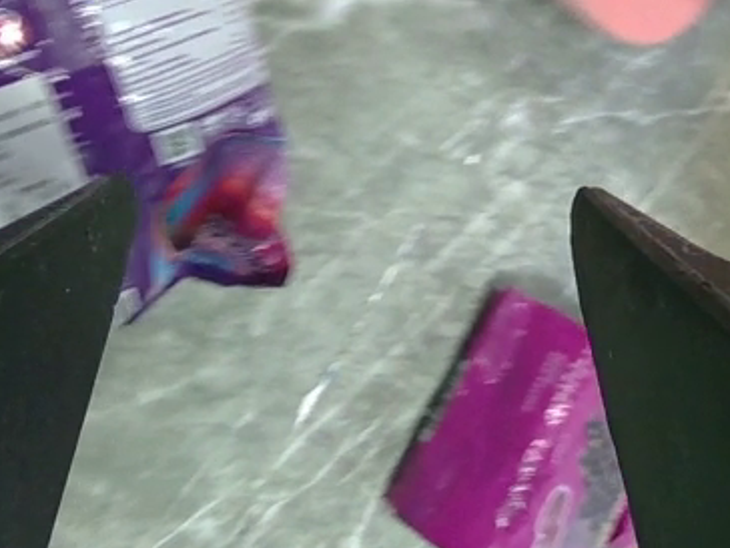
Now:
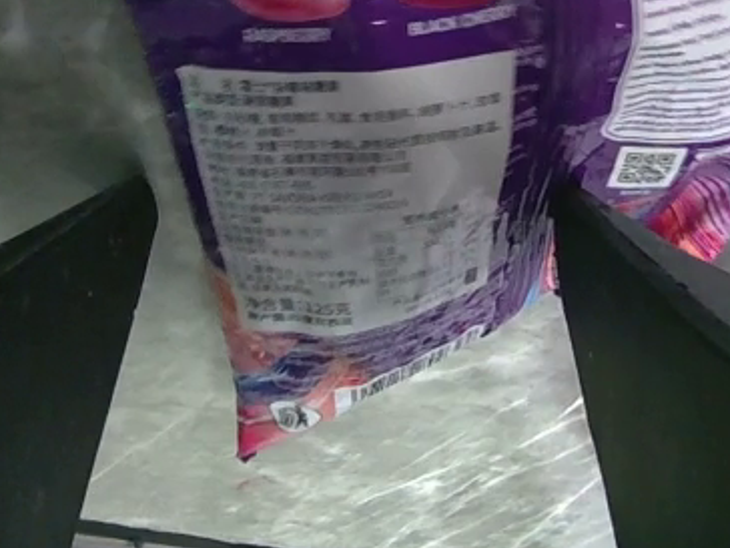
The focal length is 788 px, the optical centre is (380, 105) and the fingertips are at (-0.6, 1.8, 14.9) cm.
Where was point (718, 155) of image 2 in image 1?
[217, 125]
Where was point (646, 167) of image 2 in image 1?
[169, 137]
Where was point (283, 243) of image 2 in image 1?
out of view
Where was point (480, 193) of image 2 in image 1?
[64, 168]
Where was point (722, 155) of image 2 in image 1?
[220, 124]
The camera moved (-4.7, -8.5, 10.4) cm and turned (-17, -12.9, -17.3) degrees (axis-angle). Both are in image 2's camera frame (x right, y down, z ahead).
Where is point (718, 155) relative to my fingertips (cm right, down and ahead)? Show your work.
In image 1: (217, 125)
Lens distortion: small
Corrected for the turn = (217, 125) rotated by (17, 12.9, 17.3) degrees = (430, -134)
Disparity in y = -134 − 155 = -289 px
Pixels from centre = -134 − 105 = -239 px
Depth = (focal length × move down − pixels from centre × move ahead) / disparity = (788 × (-8.5) − (-239) × 10.4) / (-289) = (-6698 − (-2485.6)) / (-289) = -4212.4 / (-289) = 14.6 cm
Right of the camera = (x − centre x) × depth / focal length = (718 − 380) × 14.6 / 788 = 6.3 cm
Down from the camera = (y − centre y) × depth / focal length = (155 − 105) × 14.6 / 788 = 0.9 cm
Offset = (right, down, depth) − fingertips = (6.3, 0.9, 14.6) − (-0.6, 1.8, 14.9) = (6.9, -0.9, -0.3) cm
Between the fingers? no
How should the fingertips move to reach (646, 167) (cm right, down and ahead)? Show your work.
In image 1: (169, 137)
Lens distortion: small
Corrected for the turn = (169, 137) rotated by (17, 12.9, 17.3) degrees = (381, -135)
Disparity in y = -135 − 167 = -302 px
Pixels from centre = -135 − 105 = -240 px
Depth = (focal length × move down − pixels from centre × move ahead) / disparity = (788 × (-8.5) − (-240) × 10.4) / (-302) = (-6698 − (-2496)) / (-302) = -4202 / (-302) = 13.9 cm
Right of the camera = (x − centre x) × depth / focal length = (646 − 380) × 13.9 / 788 = 4.7 cm
Down from the camera = (y − centre y) × depth / focal length = (167 − 105) × 13.9 / 788 = 1.1 cm
Offset = (right, down, depth) − fingertips = (4.7, 1.1, 13.9) − (-0.6, 1.8, 14.9) = (5.3, -0.7, -1.0) cm
Between the fingers? no
